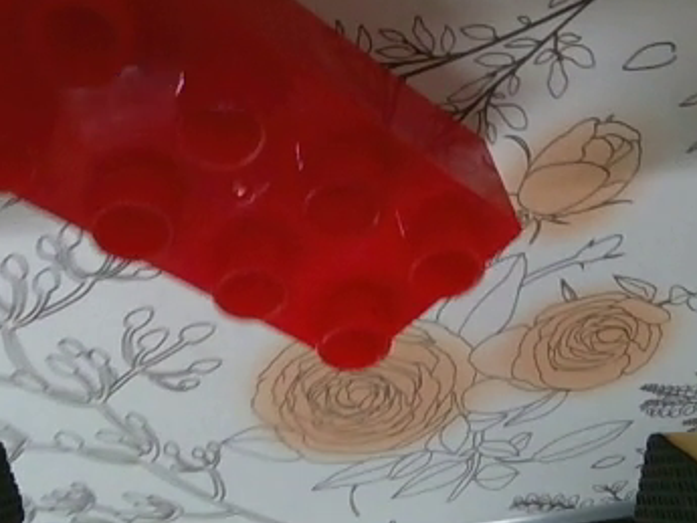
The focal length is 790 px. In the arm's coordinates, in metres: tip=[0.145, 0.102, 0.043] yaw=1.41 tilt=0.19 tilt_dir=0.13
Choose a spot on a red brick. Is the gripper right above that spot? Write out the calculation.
Red brick: pixel (215, 184)
Going straight down, the gripper lands at: (323, 382)
Offset right in the picture ≈ -0.011 m
Offset up in the picture ≈ 0.033 m
Picture right, in the arm's axes = (cos(yaw), sin(yaw)) = (cos(1.41), sin(1.41)) = (0.160, 0.987)
Picture up, in the arm's axes = (-sin(yaw), cos(yaw)) = (-0.987, 0.160)
Move = offset right × picture right + offset up × picture up = -0.011 × (0.160, 0.987) + 0.033 × (-0.987, 0.160) = (-0.034, -0.006) m
Goal = tip + move = (0.145, 0.102) + (-0.034, -0.006) = (0.111, 0.096) m
Distance to move = √((-0.034)² + (-0.006)²) = 0.035 m
Lined up (within 0.02 m)? 0.035 ≥ 0.02, so no
